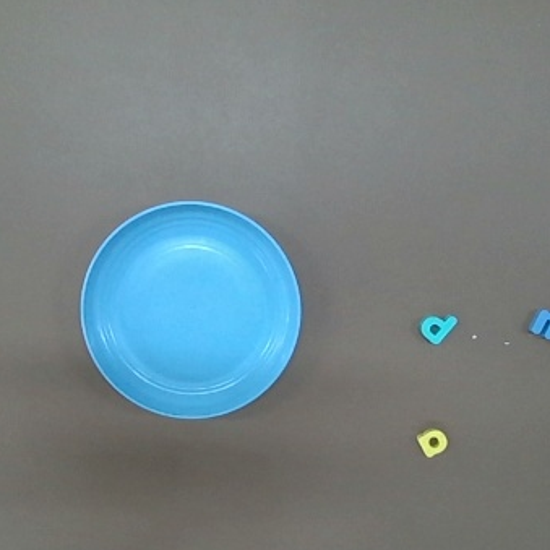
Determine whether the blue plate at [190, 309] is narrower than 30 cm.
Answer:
Yes.
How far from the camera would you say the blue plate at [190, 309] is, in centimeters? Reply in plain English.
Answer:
The distance between the camera and the blue plate at [190, 309] comes out to 58.2 cm.
